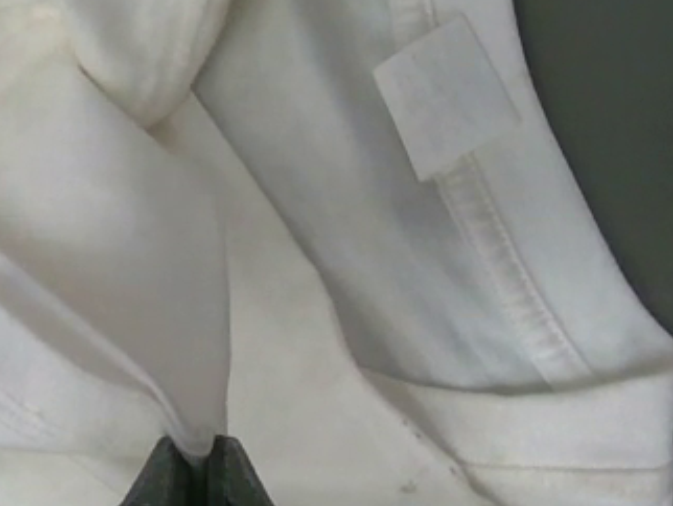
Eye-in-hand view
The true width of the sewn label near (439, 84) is 0.026 m.
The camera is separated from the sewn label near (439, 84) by 0.199 m.
